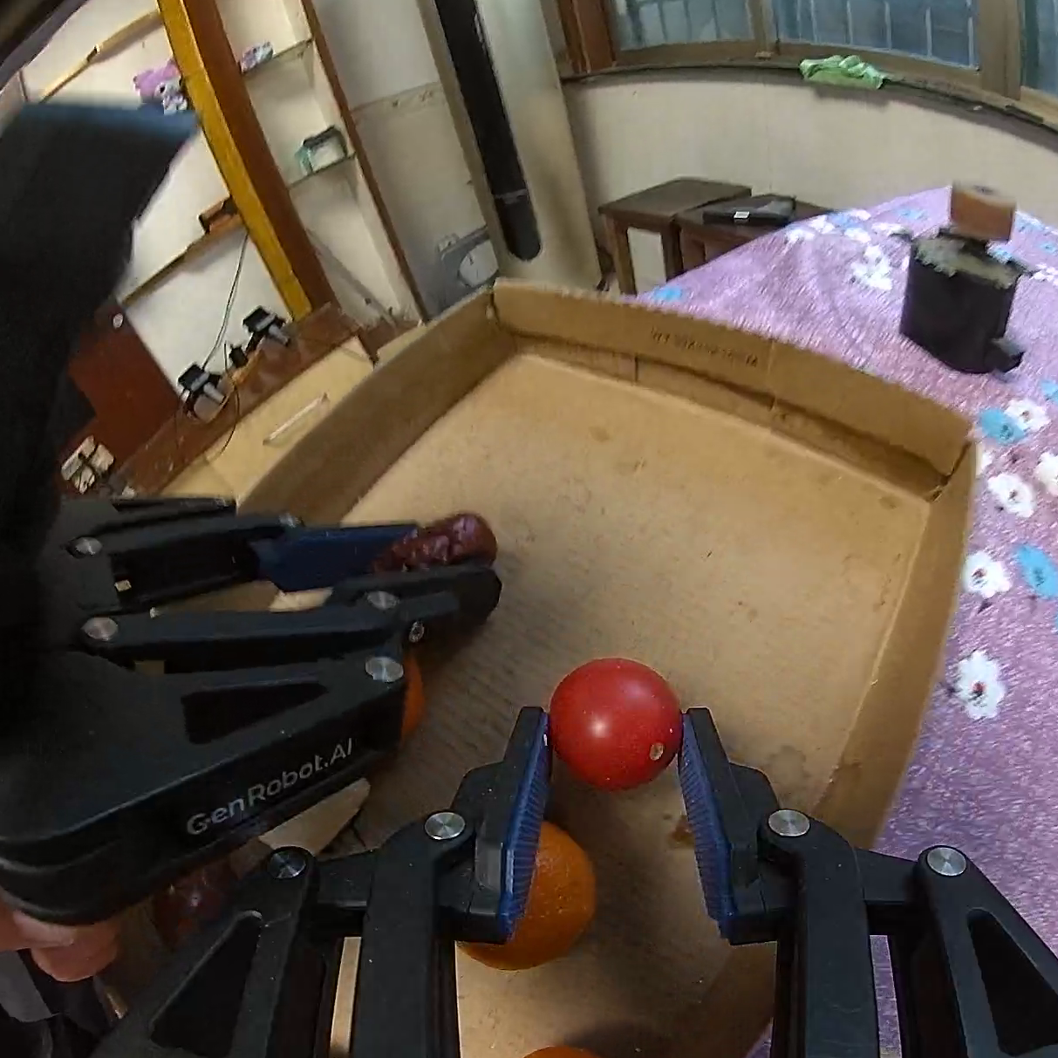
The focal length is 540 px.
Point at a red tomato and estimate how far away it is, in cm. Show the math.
Position in the image: (613, 714)
Opposite edges: (569, 674), (660, 769)
Size in pixels = √((660 − 569)² + (769 − 674)²) = 132 px
True size ≈ 2.9 cm
Depth = focal length × true size / size in pixels = 540 × 2.9 / 132 = 11.9 cm
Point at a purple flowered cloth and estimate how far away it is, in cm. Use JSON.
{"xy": [1015, 785], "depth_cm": 11.3}
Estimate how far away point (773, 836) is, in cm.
7.5
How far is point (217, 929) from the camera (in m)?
0.05
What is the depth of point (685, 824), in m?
0.12
